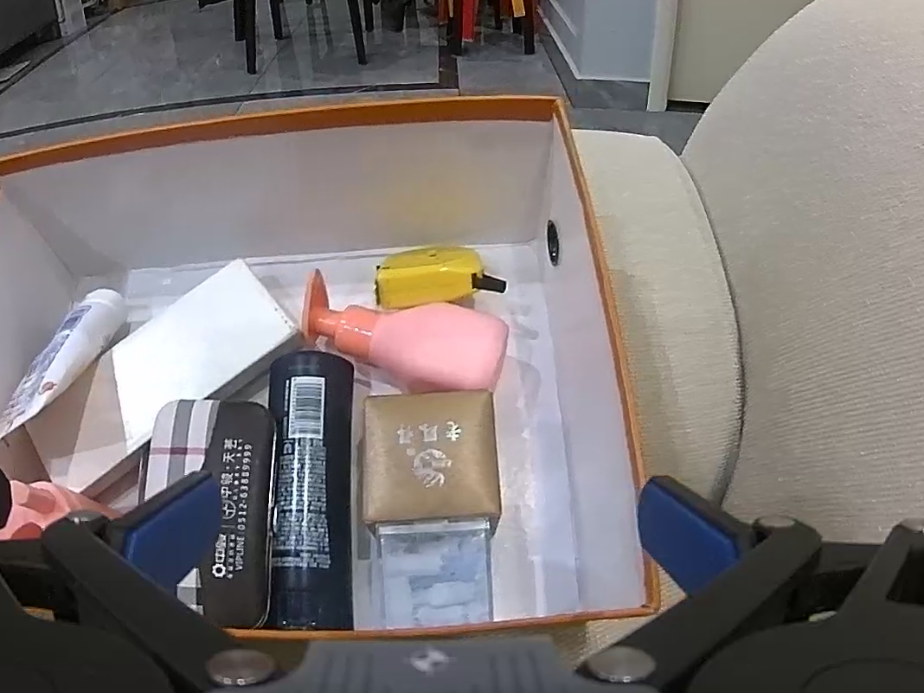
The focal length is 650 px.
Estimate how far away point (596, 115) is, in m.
1.69
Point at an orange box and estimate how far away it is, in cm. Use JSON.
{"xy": [287, 123], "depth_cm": 27.4}
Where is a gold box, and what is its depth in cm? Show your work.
Position in the image: (430, 452)
Opposite edges: (362, 462), (497, 462)
Size in pixels = 497 − 362 = 135 px
True size ≈ 5.6 cm
Depth = focal length × true size / size in pixels = 650 × 5.6 / 135 = 27.0 cm
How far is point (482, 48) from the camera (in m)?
2.10
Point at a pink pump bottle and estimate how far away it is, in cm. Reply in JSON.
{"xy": [417, 343], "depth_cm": 29.8}
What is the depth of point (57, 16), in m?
2.82
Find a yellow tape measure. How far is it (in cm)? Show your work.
Position in the image: (430, 274)
Opposite edges: (375, 282), (483, 269)
Size in pixels = √((483 − 375)² + (282 − 269)²) = 109 px
True size ≈ 5.2 cm
Depth = focal length × true size / size in pixels = 650 × 5.2 / 109 = 31.0 cm
